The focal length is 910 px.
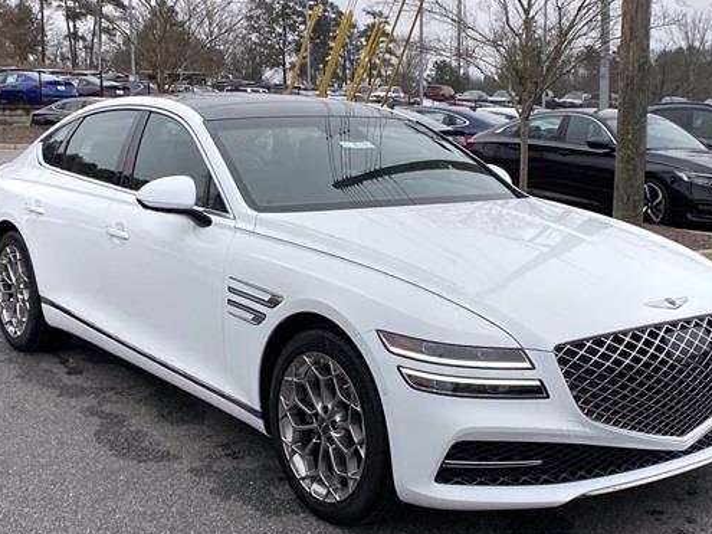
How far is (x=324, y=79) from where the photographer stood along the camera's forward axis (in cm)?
1215

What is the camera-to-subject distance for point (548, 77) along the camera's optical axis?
10.5 metres

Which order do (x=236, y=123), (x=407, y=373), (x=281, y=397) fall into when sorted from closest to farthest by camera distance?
(x=407, y=373), (x=281, y=397), (x=236, y=123)

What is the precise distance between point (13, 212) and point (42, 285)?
23.3 inches

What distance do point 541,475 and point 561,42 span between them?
811 centimetres

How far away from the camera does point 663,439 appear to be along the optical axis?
10.0ft

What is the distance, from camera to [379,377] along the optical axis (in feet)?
9.84

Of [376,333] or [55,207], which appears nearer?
[376,333]

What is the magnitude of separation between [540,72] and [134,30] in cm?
1789

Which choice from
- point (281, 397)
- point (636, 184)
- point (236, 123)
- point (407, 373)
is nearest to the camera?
point (407, 373)

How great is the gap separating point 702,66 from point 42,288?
1501 inches

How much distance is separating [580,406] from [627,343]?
272mm

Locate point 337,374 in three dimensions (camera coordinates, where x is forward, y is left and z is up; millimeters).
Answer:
(3205, 66, -381)

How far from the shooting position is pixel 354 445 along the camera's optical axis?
3.20m

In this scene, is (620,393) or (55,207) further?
(55,207)

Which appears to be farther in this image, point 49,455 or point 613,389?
point 49,455

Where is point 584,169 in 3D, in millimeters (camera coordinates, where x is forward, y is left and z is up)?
(11400, -2869, 1227)

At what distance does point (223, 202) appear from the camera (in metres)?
3.93

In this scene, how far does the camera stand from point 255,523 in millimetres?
3378

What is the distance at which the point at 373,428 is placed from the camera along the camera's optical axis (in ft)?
10.00

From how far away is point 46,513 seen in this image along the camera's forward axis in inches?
136

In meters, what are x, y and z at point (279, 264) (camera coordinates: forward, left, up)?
(3.47, 0.29, 0.01)

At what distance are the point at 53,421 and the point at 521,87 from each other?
25.0 feet
